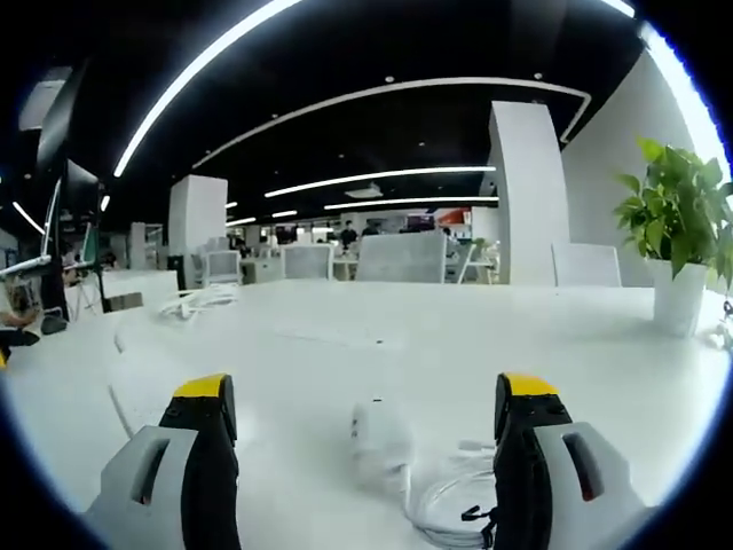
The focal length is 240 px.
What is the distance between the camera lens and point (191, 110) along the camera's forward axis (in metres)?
1.985

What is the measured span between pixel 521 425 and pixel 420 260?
40.23 inches

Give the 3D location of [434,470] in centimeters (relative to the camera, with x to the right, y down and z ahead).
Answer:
(4.1, 11.8, 10.6)

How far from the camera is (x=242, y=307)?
0.519 meters

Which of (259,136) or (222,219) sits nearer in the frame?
(259,136)

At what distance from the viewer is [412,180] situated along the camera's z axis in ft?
13.344

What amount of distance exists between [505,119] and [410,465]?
119.75 inches

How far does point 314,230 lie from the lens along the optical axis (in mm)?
4608

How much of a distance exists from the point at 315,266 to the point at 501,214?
7.069 ft

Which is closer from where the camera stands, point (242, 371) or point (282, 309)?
point (242, 371)

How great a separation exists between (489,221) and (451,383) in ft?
13.445

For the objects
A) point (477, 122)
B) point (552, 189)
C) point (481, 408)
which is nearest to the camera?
point (481, 408)

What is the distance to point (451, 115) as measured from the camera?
246.0cm

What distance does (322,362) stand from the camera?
0.263 m

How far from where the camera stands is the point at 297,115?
2.550 metres

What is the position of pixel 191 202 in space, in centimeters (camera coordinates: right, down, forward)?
(-310.8, -129.6, 338.3)

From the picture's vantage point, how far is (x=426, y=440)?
13.5 centimetres
